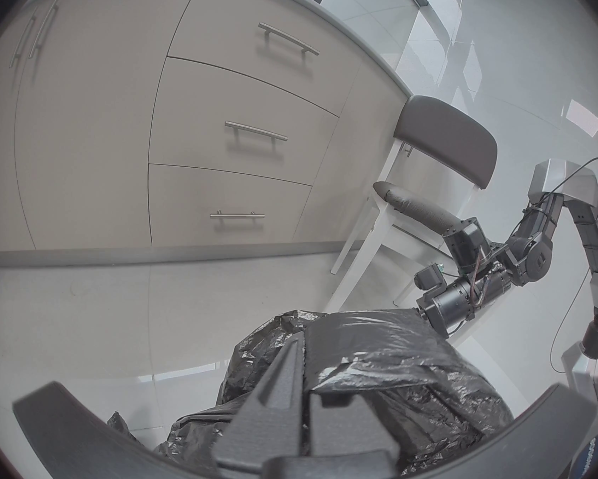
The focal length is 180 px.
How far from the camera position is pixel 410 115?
467 mm

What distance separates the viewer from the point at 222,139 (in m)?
0.366

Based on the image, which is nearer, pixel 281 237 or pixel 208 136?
pixel 208 136

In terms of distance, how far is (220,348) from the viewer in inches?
14.85

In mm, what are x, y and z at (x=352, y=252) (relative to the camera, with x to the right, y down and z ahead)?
(306, 71, 1023)

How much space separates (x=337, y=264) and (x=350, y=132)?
1.682 feet

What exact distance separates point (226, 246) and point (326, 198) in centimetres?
38.9

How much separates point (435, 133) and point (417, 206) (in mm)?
445

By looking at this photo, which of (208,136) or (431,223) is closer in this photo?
(431,223)

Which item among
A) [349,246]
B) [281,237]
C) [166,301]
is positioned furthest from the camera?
[349,246]

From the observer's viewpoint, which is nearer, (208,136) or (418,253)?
(418,253)

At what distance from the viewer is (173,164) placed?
34.0cm

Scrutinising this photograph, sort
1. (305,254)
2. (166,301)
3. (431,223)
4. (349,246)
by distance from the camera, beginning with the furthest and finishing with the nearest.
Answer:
1. (305,254)
2. (349,246)
3. (166,301)
4. (431,223)

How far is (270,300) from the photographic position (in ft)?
1.853

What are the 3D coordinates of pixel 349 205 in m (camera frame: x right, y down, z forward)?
(0.206, -0.139, 0.727)

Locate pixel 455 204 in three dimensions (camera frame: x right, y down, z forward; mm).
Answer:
(873, -202, 818)

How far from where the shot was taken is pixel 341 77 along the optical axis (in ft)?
1.265

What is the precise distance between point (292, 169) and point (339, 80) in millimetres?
281

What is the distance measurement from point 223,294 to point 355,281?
386mm

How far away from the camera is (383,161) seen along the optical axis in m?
0.670

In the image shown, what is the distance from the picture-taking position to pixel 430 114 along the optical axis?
1.455 feet

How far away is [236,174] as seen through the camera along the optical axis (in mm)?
434

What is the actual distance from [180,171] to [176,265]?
324mm
